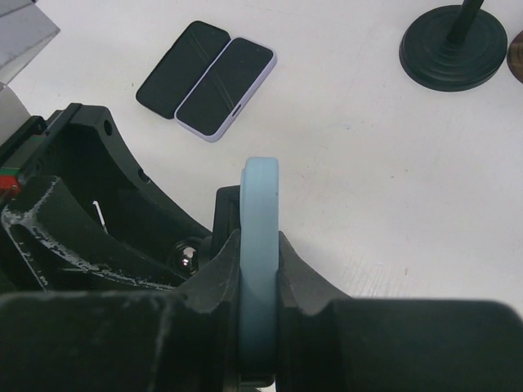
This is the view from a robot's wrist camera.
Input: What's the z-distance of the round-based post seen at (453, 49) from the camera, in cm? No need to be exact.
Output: 36 cm.
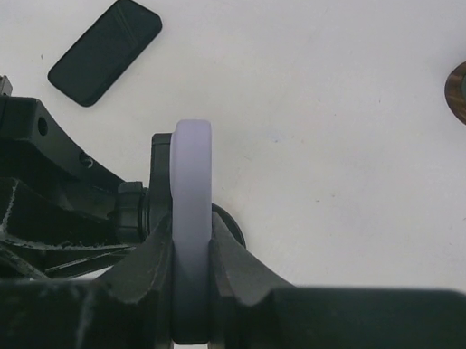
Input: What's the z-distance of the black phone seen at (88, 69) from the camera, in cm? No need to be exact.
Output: 43 cm.
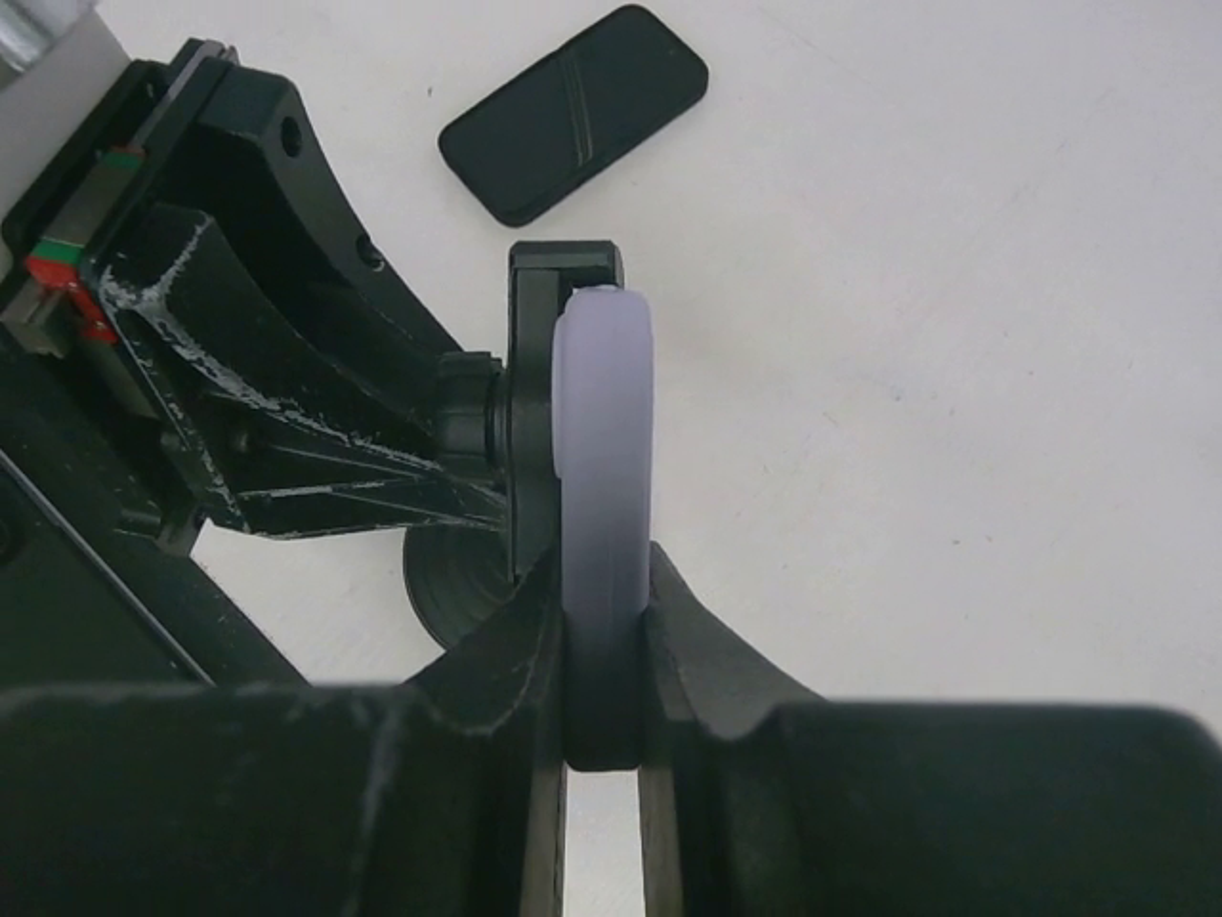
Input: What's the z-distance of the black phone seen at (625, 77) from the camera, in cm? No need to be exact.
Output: 42 cm.
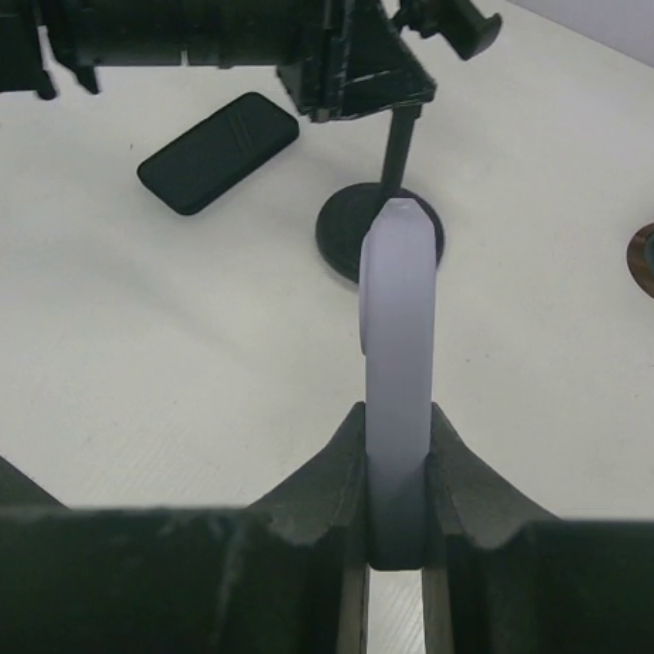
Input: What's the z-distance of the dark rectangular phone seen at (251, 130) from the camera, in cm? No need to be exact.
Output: 53 cm.
